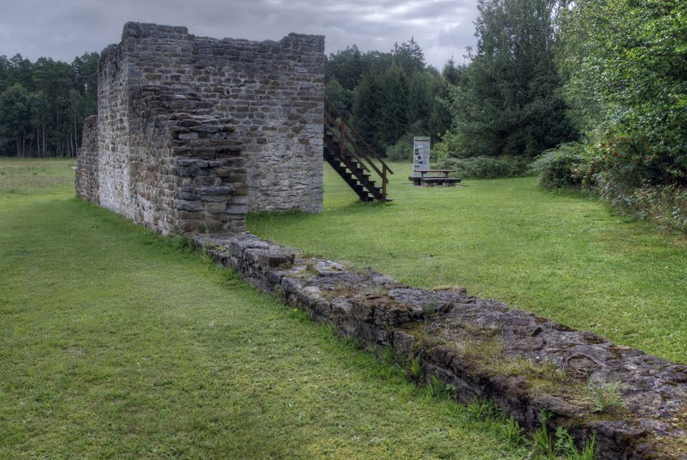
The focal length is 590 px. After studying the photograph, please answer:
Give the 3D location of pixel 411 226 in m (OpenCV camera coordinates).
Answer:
(1.46, -0.07, 12.57)

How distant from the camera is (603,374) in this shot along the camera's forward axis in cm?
362

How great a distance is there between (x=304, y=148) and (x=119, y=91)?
4523 mm

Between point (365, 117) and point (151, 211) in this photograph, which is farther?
point (365, 117)

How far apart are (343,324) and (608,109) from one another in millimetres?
11666

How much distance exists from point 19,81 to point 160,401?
7603 centimetres

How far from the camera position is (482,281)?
25.6 ft

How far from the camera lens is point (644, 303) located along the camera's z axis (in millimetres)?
6715

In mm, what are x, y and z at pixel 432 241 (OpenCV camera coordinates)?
(1648, 210, 10814)

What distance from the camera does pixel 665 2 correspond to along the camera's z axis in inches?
410

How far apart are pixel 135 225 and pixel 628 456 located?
11419mm

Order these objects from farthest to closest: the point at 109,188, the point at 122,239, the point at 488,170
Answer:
the point at 488,170 → the point at 109,188 → the point at 122,239

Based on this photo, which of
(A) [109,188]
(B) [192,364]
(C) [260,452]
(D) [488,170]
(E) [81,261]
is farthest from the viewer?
(D) [488,170]

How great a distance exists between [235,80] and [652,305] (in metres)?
10.5

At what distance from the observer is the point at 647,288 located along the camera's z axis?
734 cm

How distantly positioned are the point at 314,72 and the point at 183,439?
12.4 metres

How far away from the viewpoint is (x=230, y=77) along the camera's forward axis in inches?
551

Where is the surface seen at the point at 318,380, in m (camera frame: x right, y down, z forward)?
(-0.19, 1.15, 4.53)

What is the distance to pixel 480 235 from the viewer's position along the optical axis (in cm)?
1132

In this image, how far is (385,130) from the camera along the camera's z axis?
5436 centimetres

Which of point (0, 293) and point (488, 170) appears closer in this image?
point (0, 293)

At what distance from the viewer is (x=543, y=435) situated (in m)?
3.31

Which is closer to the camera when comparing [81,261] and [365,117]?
[81,261]
